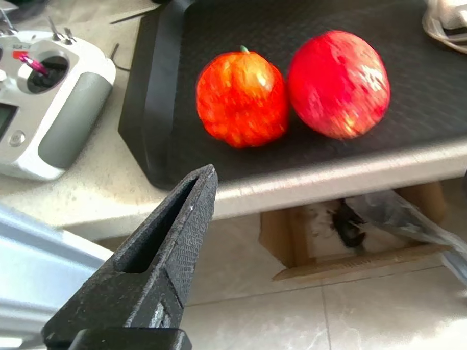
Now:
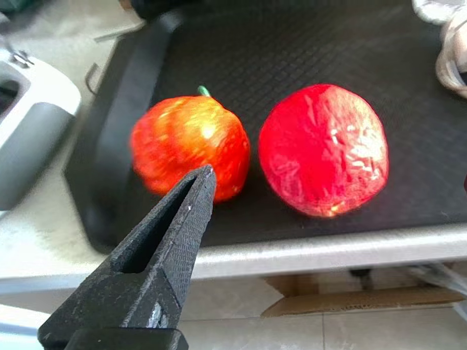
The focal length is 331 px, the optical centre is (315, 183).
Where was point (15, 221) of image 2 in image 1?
[74, 178]
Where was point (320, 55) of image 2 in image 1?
[326, 23]
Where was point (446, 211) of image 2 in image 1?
[443, 131]
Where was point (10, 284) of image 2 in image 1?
[81, 228]
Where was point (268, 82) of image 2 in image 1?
[284, 48]
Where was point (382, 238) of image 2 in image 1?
[396, 155]
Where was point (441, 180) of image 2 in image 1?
[437, 110]
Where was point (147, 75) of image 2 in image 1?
[172, 48]
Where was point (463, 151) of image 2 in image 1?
[452, 88]
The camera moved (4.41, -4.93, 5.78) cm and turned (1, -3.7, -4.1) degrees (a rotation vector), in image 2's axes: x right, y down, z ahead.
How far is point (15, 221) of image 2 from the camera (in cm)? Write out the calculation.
In image 1: (74, 178)
Lens distortion: small
Without the rotation = (74, 178) rotated by (-1, 3.7, 4.1) degrees = (106, 168)
Parallax in x = 106 - 15 = 91 px
Pixels from centre = 106 - 315 = -209 px
Depth = (focal length × move right - pixels from centre × move ahead) / parallax = (331 × 4.41 - (-209) × 5.78) / 91 = (1459.71 - (-1208.02)) / 91 = 2667.73 / 91 = 29.3 cm
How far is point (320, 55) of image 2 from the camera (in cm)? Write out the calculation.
In image 1: (326, 23)
Lens distortion: small
Without the rotation = (326, 23) rotated by (-1, 3.7, 4.1) degrees = (358, 31)
Parallax in x = 358 - 320 = 38 px
Pixels from centre = 358 - 315 = 43 px
Depth = (focal length × move right - pixels from centre × move ahead) / parallax = (331 × 4.41 - 43 × 5.78) / 38 = (1459.71 - 248.54) / 38 = 1211.17 / 38 = 31.9 cm
